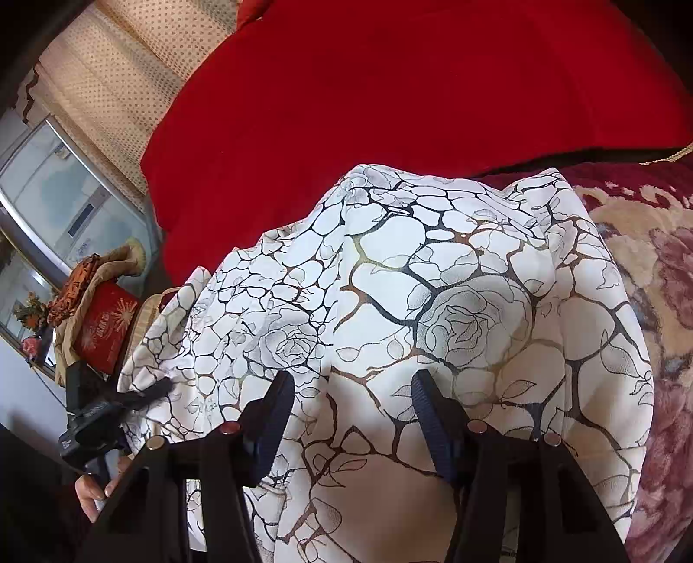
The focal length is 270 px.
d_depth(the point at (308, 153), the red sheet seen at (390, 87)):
4.2 inches
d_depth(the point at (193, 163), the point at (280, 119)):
6.3 inches
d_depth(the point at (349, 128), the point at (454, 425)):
9.8 inches
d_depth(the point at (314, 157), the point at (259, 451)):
11.8 inches
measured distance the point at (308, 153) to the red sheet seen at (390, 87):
6.7 inches
